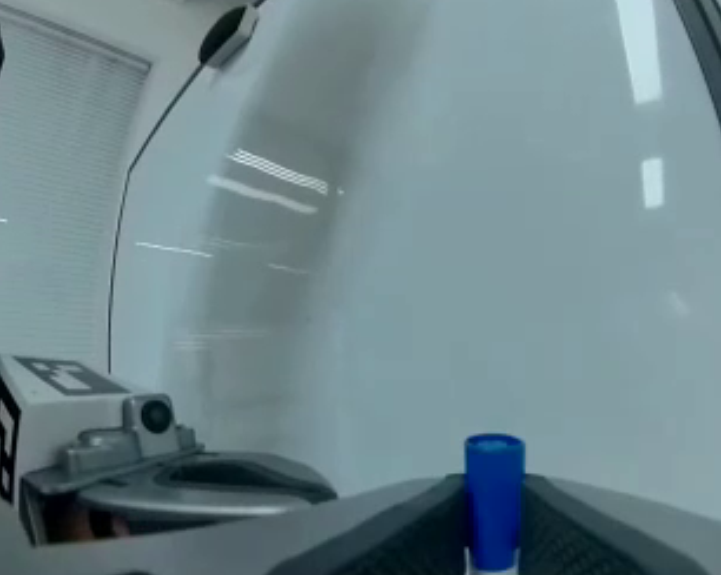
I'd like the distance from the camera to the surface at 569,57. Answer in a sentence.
The range from the camera to the surface at 569,57 is 5.7 inches.
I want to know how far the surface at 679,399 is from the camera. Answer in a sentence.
In camera coordinates, the surface at 679,399 has a depth of 3.7 inches.
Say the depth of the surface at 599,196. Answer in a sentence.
In camera coordinates, the surface at 599,196 has a depth of 5.0 inches.
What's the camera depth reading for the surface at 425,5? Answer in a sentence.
The camera is separated from the surface at 425,5 by 9.1 inches.
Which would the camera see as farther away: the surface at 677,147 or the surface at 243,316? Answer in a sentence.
Between the surface at 677,147 and the surface at 243,316, the greater distance from the camera belongs to the surface at 243,316.
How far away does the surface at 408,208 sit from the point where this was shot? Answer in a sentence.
The distance from the camera to the surface at 408,208 comes out to 8.2 inches.
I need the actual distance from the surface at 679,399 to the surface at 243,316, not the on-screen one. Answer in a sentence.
The surface at 243,316 lies at a distance from the surface at 679,399 of about 13.3 inches.
